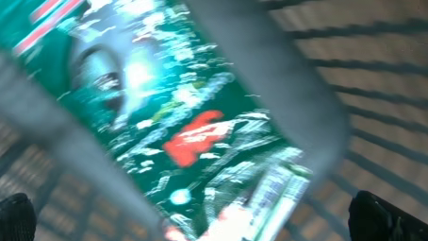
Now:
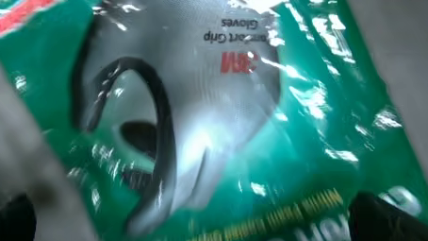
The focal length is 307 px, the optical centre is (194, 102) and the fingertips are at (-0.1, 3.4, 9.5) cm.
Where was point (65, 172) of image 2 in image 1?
[70, 116]
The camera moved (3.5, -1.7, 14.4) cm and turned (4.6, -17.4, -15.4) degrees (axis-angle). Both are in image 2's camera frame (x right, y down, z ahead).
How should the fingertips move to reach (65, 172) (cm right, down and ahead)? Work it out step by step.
Match in image 1: (70, 116)
Lens distortion: small
With the camera's turn undone = (70, 116) rotated by (-4.6, 17.4, 15.4) degrees = (166, 120)
Shift in x = 166 - 65 = 101 px
Pixels from centre = 166 - 194 = -28 px
Depth = (focal length · move right - pixels from centre · move ahead) / shift = (307 · 3.5 - (-28) · 14.4) / 101 = (1074.5 - (-403.2)) / 101 = 1477.7 / 101 = 14.6 cm
Right of the camera = (x - centre x) · depth / focal length = (65 - 194) · 14.6 / 307 = -6.1 cm
Down from the camera = (y - centre y) · depth / focal length = (172 - 102) · 14.6 / 307 = 3.3 cm
From the fingertips = (right, down, depth) - fingertips = (-6.1, 3.3, 14.6) - (-0.1, 3.4, 9.5) = (-6.0, -0.1, 5.1) cm
Is that point where the fingertips would close? no
